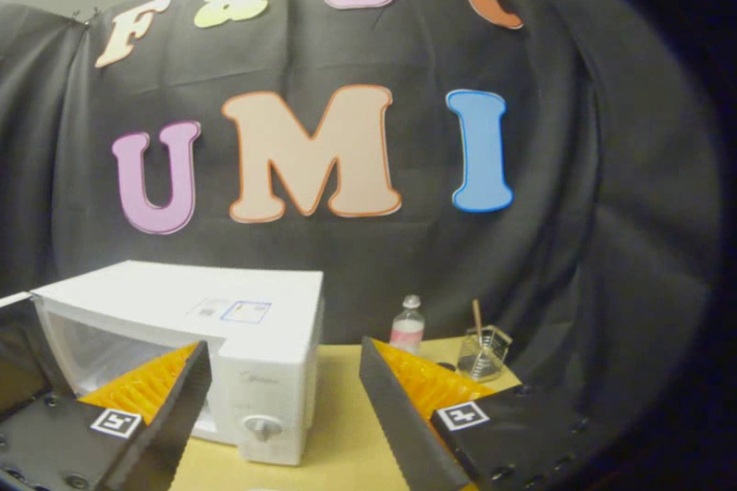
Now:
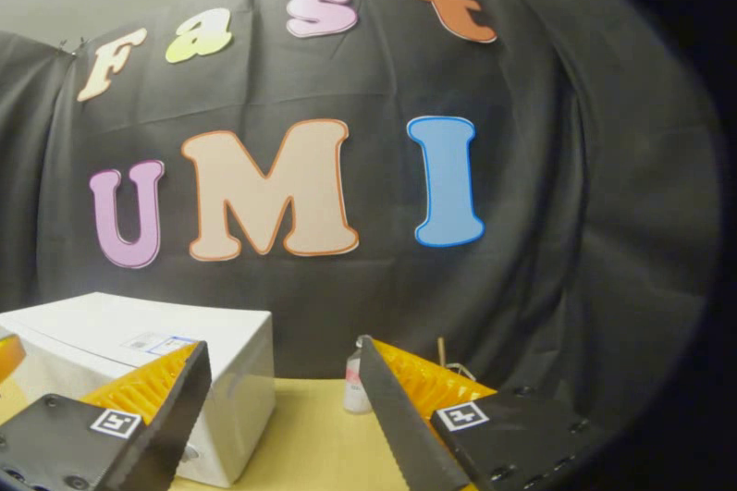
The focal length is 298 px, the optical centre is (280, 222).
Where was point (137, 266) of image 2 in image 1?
[167, 232]
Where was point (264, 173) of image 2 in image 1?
[310, 133]
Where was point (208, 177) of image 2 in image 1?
[251, 137]
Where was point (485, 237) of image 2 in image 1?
[514, 205]
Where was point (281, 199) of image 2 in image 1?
[327, 159]
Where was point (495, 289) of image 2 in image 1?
[521, 256]
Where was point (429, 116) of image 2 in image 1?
[466, 90]
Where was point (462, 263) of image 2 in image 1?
[494, 228]
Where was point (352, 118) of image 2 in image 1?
[395, 86]
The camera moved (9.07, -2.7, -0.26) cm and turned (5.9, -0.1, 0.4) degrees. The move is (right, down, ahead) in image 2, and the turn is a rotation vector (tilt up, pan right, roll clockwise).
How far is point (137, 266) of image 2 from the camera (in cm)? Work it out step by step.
Same point in image 1: (167, 232)
Lens distortion: too large to triangulate
Depth ≈ 66.9 cm
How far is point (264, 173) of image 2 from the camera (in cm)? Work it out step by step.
Same point in image 1: (310, 133)
Lens distortion: too large to triangulate
Depth ≈ 59.8 cm
